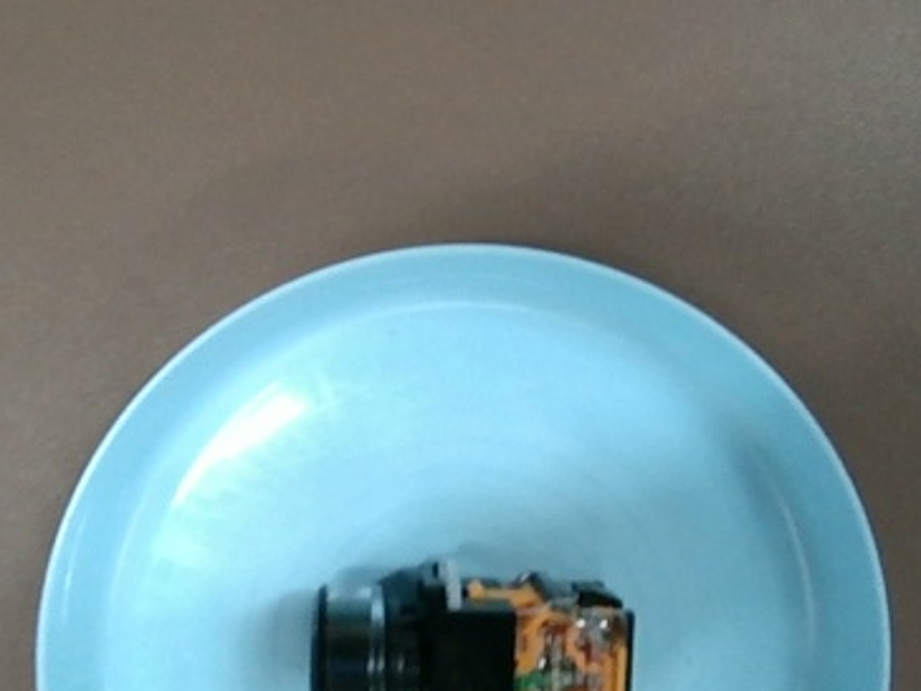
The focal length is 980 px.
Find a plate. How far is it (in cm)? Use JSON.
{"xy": [244, 497], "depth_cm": 21.9}
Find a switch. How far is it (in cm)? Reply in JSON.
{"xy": [471, 674], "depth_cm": 20.0}
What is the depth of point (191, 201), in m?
0.22
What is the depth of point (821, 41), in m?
0.22
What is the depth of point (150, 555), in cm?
21.8
